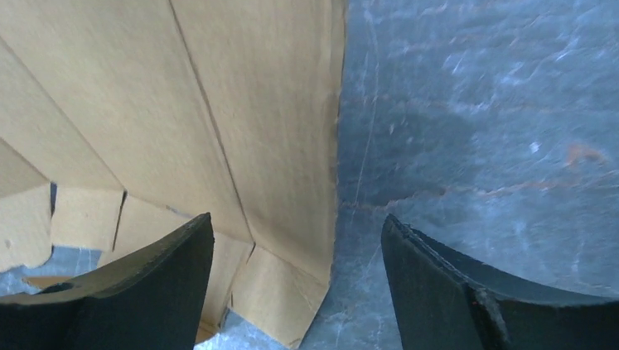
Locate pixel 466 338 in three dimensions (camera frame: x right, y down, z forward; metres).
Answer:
(0.032, 0.034, 0.074)

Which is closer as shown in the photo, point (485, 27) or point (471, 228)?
point (471, 228)

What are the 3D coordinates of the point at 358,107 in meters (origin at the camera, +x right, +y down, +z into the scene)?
(0.028, -0.039, 0.206)

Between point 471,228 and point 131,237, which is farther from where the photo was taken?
point 131,237

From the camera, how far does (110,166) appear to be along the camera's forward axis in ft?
0.64

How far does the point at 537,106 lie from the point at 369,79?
8.9 centimetres

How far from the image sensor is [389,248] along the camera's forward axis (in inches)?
5.36

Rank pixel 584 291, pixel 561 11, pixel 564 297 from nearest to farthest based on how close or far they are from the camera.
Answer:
1. pixel 564 297
2. pixel 584 291
3. pixel 561 11

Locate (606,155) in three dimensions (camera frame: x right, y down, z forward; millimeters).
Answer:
(147, -10, 179)

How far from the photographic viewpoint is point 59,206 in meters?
0.22

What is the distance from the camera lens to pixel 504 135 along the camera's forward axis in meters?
0.19

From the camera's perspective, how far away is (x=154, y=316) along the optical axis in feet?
0.29

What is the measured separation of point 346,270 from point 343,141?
0.07 m

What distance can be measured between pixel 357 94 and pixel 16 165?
0.20m

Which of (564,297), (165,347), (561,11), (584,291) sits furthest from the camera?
(561,11)

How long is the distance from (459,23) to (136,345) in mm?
218

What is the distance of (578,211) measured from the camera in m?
0.18

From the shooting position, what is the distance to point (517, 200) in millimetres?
182

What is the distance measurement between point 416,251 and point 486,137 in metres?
0.11

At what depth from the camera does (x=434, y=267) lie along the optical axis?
91 millimetres

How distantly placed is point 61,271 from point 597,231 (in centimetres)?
29.7

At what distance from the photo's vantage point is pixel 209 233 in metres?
0.14
